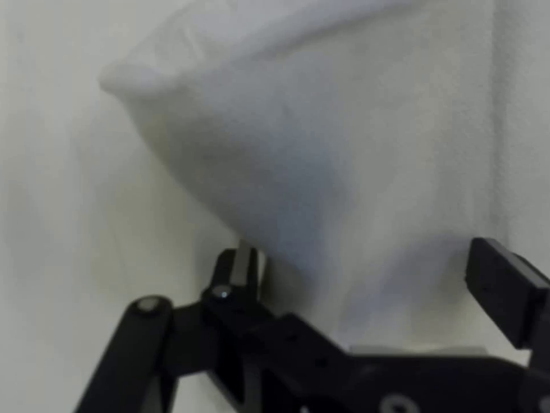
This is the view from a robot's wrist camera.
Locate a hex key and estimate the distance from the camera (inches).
Not found
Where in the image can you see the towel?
(x=352, y=144)
